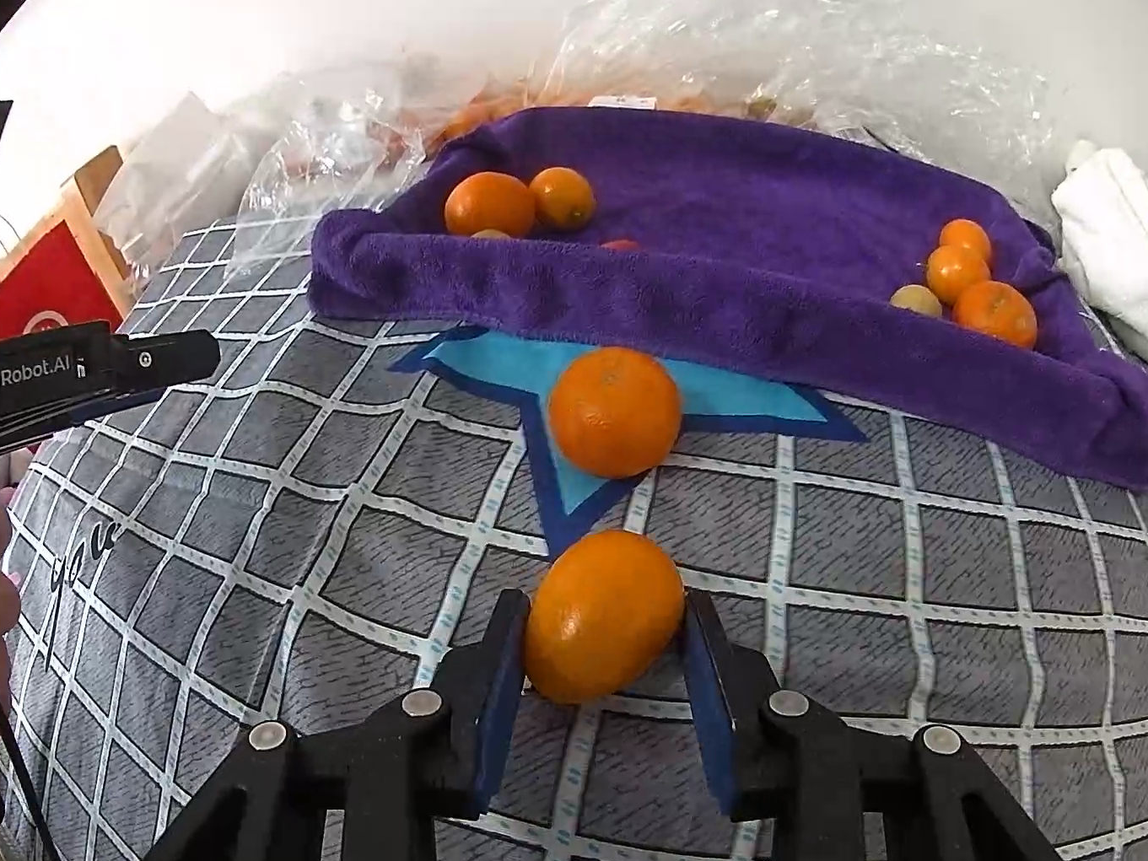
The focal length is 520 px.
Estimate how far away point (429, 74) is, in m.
0.326
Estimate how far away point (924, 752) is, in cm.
6.0
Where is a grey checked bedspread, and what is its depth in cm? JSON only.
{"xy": [933, 574], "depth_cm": 13.0}
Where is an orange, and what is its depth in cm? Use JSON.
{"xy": [604, 616], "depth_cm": 10.1}
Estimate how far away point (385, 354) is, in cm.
20.1
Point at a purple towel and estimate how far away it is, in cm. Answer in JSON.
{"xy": [722, 296], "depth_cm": 16.5}
